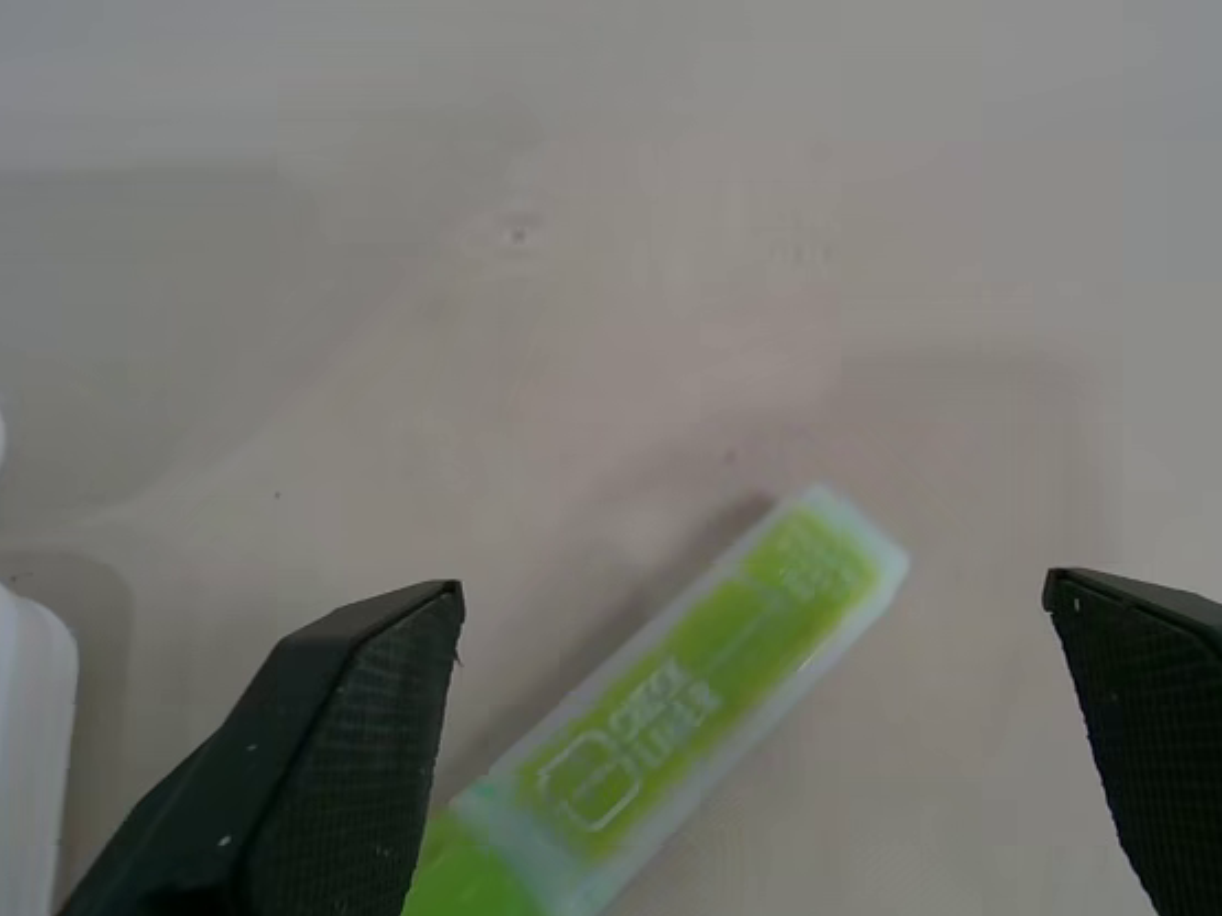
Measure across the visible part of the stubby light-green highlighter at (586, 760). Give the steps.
True span ≈ 2.7 cm
Edge pixels: (543, 719), (668, 838)
Span in the image = sqrt((668 - 543)^2 + (838 - 719)^2) = 173 px
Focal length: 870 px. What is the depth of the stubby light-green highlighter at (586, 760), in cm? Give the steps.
Distance = focal length * true span / span in the image = 870 * 2.7 / 173 = 13.6 cm
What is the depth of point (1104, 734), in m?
0.089
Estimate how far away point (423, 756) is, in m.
0.090
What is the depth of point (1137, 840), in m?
0.083
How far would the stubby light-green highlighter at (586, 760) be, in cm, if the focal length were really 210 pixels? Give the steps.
Distance = focal length * true span / span in the image = 210 * 2.7 / 173 = 3.3 cm
